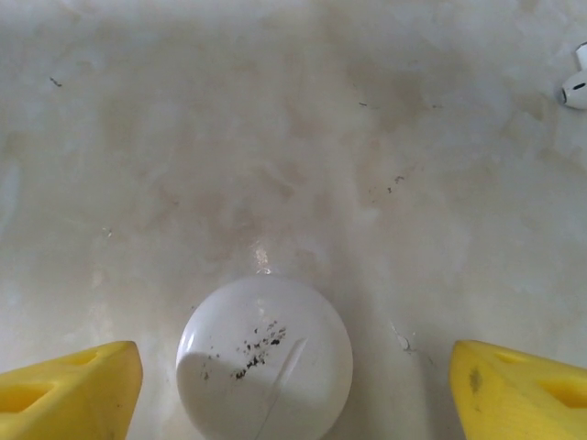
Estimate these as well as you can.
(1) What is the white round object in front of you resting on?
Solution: A marbled, off-white surface
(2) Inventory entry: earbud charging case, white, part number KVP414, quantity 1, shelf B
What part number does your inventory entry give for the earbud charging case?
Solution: KVP414
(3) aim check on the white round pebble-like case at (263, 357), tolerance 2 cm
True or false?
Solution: True.
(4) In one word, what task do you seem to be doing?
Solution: Grasping
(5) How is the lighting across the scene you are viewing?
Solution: The lighting is soft and a bit dim, with some shine and shadows on the surface.
